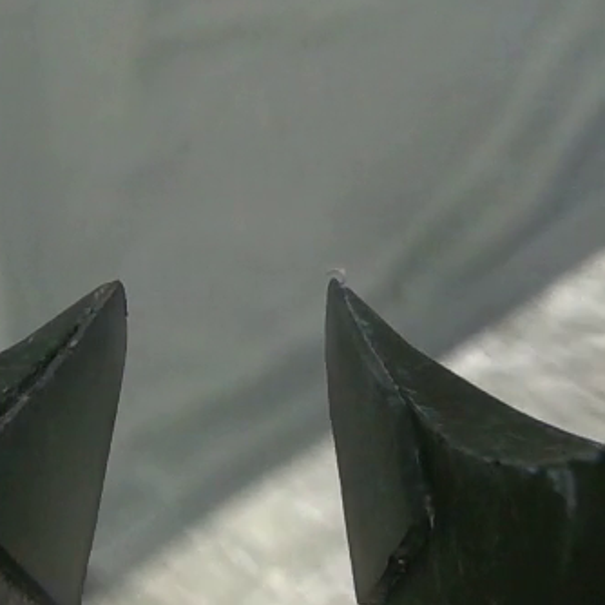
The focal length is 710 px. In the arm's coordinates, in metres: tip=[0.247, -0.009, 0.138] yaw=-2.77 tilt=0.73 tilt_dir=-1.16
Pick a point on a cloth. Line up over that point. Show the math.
Cloth: pixel (6, 46)
Spot straight below the gripper: (250, 210)
Offset right in the image ≈ -0.093 m
Offset up in the image ≈ 0.064 m
Image right, in the arm's axes = (cos(yaw), sin(yaw)) = (cos(-2.77), sin(-2.77)) = (-0.932, -0.363)
Image up, in the arm's axes = (-sin(yaw), cos(yaw)) = (0.363, -0.932)
Move = offset right · image right + offset up · image up = -0.093 · (-0.932, -0.363) + 0.064 · (0.363, -0.932) = (0.110, -0.026) m
Goal = tip + move = (0.247, -0.009) + (0.110, -0.026) = (0.357, -0.035) m
Distance to move = √(0.110² + (-0.026)²) = 0.113 m
Lined up before the move (within 0.02 m)? 0.113 ≥ 0.02, so no
